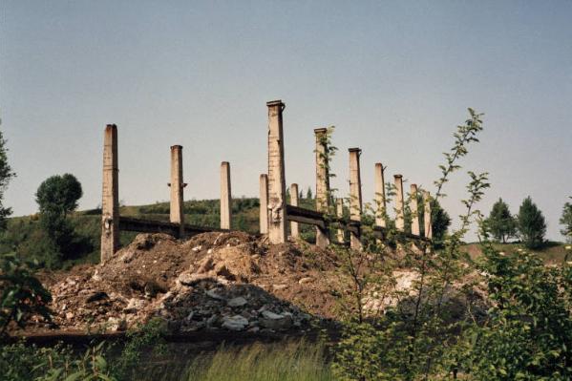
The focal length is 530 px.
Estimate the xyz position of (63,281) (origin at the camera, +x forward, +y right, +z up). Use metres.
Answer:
(12.71, -5.36, -2.19)

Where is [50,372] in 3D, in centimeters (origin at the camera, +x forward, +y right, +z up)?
(329, -147, -114)

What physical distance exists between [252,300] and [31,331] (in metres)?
4.37

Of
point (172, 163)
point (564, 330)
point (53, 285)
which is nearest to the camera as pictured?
point (564, 330)

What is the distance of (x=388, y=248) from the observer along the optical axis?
5.15m

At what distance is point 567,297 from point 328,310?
6.66 metres

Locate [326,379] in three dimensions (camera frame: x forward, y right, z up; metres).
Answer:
(5.64, 0.43, -2.02)

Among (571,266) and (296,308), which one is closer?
(571,266)

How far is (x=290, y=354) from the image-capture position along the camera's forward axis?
5.99 m

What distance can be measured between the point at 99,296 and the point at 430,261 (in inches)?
353

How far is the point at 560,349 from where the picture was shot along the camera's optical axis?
4.01 meters

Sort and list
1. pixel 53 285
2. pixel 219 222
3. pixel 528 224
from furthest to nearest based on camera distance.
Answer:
1. pixel 528 224
2. pixel 219 222
3. pixel 53 285

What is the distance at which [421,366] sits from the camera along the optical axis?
4.61m

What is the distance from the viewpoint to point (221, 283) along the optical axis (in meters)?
11.7

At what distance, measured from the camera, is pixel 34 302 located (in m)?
3.11

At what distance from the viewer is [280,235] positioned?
541 inches

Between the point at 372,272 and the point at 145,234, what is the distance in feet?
33.9

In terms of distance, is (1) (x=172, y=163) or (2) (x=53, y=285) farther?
(1) (x=172, y=163)

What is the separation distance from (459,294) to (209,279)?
781cm

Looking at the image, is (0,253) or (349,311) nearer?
(0,253)

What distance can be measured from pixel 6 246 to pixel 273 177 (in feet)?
35.6

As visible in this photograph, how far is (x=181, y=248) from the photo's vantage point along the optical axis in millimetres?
13810

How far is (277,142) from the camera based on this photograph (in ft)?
45.8
